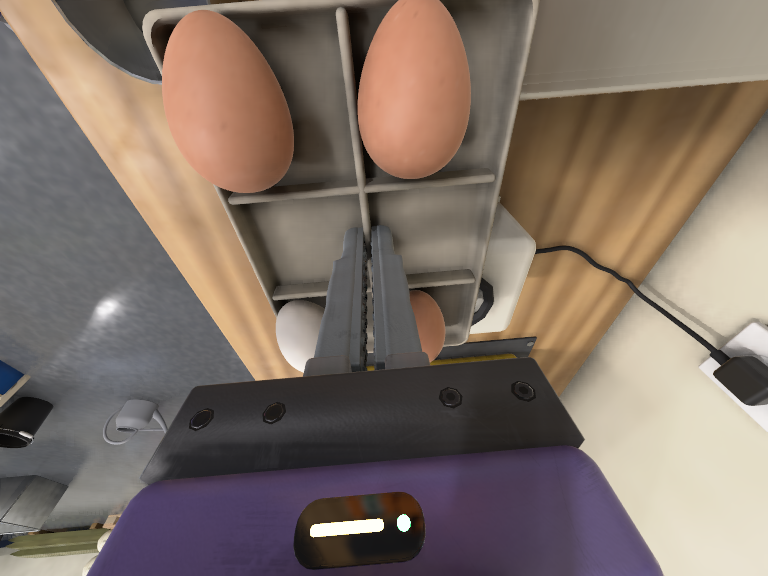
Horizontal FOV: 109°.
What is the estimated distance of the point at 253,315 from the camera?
1.310 ft

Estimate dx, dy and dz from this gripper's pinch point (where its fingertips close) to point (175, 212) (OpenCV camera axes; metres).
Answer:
(-0.214, -0.051, 0.127)

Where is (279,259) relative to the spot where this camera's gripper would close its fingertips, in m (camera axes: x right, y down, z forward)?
(-0.057, 0.011, 0.008)

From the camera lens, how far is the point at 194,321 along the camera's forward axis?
1625 millimetres

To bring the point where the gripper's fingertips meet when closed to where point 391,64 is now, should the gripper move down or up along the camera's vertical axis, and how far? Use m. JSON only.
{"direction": "up", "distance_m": 0.041}

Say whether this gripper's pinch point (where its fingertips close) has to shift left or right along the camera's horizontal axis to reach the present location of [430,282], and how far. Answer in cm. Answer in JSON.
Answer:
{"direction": "right", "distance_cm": 3.9}

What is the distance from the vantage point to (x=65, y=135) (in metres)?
0.98

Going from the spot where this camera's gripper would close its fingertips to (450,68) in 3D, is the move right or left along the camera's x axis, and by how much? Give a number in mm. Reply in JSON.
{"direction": "right", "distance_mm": 30}

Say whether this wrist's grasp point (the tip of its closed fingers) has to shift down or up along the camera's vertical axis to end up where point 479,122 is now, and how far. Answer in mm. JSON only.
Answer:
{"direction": "up", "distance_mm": 49}

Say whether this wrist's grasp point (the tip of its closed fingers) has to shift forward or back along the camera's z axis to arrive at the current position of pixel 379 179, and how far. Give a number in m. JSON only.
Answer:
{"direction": "back", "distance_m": 0.026}

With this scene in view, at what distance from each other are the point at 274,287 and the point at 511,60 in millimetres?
172

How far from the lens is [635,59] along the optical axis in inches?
5.76

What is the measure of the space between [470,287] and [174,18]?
0.619 ft

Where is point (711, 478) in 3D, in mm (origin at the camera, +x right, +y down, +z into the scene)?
(407, 237, 341)

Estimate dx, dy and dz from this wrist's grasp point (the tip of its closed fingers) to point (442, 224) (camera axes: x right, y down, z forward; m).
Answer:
(0.044, -0.009, -0.001)

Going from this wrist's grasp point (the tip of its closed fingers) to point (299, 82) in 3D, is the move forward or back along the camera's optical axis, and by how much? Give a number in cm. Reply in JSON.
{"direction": "back", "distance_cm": 4.9}

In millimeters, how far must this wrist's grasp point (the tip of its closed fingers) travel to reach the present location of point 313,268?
43

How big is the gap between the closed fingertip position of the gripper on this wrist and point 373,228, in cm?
1.0

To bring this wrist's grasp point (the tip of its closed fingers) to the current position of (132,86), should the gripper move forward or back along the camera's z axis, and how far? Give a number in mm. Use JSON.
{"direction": "forward", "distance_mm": 57}

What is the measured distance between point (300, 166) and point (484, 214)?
10.3 centimetres
